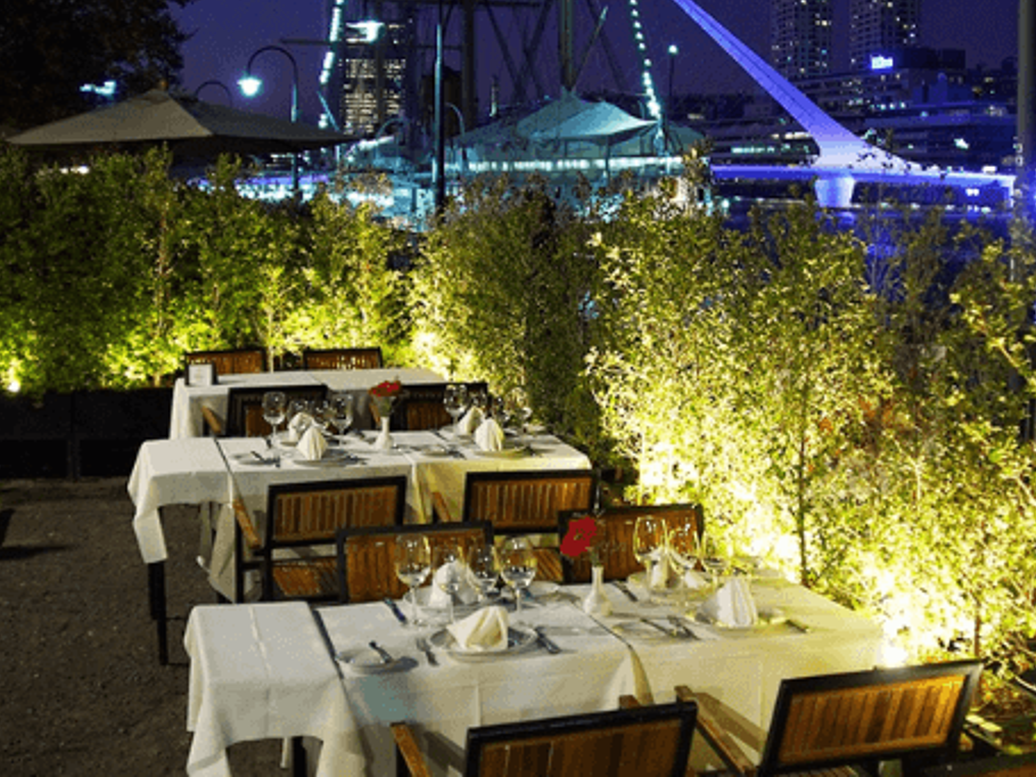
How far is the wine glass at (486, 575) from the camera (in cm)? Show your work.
Edges: (478, 546), (497, 601)
Real size ≈ 15.3 cm
Apparent size = √((497 - 478)² + (601 - 546)²) = 58 px
Focal length ≈ 1560 px
Depth = focal length × real size / apparent size = 1560 × 15.3 / 58 = 411.5 cm
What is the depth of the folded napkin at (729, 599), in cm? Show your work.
Edges: (700, 611), (757, 611)
Real size ≈ 15.2 cm
Apparent size = 757 - 700 = 57 px
Depth = focal length × real size / apparent size = 1560 × 15.2 / 57 = 416.0 cm
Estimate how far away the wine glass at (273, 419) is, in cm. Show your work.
Edges: (274, 390), (274, 447)
Real size ≈ 25.6 cm
Apparent size = 447 - 390 = 57 px
Depth = focal length × real size / apparent size = 1560 × 25.6 / 57 = 700.6 cm
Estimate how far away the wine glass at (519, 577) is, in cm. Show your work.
Edges: (518, 536), (518, 608)
Real size ≈ 19.1 cm
Apparent size = 608 - 536 = 72 px
Depth = focal length × real size / apparent size = 1560 × 19.1 / 72 = 413.8 cm
